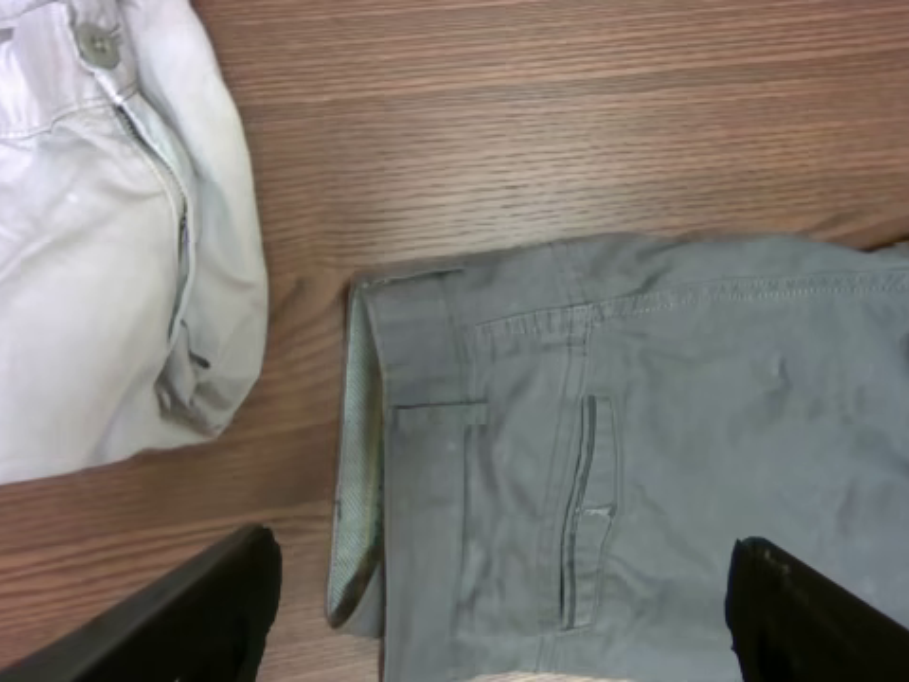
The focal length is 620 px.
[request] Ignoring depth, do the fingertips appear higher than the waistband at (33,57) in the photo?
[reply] No
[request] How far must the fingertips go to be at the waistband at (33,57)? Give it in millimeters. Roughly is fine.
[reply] About 290 mm
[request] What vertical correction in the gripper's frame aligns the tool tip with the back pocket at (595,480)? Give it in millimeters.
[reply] Down by 163 mm
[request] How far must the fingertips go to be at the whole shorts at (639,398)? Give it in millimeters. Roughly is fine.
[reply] About 284 mm
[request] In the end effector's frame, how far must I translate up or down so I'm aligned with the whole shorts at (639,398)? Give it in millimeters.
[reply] Down by 120 mm
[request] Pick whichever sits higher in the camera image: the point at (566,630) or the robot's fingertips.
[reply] The robot's fingertips
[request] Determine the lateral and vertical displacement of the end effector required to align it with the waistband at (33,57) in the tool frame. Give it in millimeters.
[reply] Left by 195 mm, up by 67 mm
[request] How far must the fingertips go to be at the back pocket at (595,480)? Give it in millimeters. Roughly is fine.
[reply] About 281 mm
